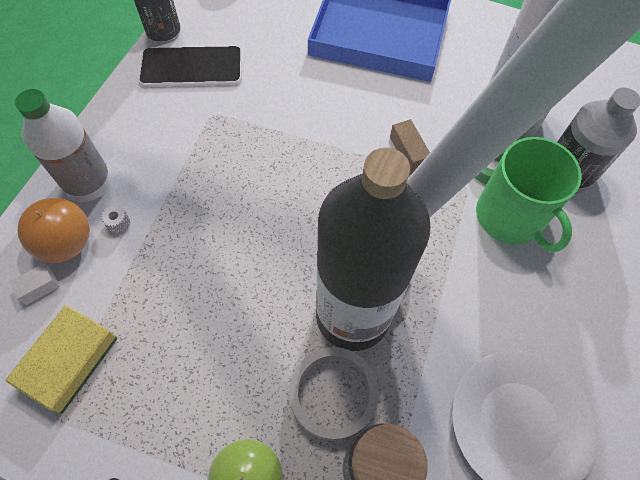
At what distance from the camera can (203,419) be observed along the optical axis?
0.574 metres

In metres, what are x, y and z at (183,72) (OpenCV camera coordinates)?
(-0.197, -0.241, 0.771)

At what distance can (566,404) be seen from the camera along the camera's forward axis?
57.6 cm

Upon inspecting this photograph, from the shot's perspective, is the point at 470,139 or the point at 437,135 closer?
the point at 470,139

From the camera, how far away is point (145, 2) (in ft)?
2.418

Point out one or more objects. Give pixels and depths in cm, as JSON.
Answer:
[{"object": "sponge", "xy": [62, 359], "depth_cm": 56.9}, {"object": "mug", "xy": [535, 179], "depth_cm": 67.3}]

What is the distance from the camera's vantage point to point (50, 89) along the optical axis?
1.646 m

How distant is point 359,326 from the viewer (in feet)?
1.705

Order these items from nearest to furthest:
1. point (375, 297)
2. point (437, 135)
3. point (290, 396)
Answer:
point (375, 297) → point (290, 396) → point (437, 135)

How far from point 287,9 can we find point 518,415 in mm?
665

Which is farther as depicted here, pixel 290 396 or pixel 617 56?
pixel 617 56

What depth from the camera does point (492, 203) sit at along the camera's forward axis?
0.634m

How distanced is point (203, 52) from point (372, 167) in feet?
1.766

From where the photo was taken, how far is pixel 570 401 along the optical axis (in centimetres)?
57.6

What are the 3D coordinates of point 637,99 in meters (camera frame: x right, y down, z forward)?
(0.346, -0.153, 0.584)

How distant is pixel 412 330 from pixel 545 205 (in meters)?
0.201

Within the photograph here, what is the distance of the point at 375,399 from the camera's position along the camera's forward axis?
56.2 cm

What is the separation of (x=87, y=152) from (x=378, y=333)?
0.395 meters
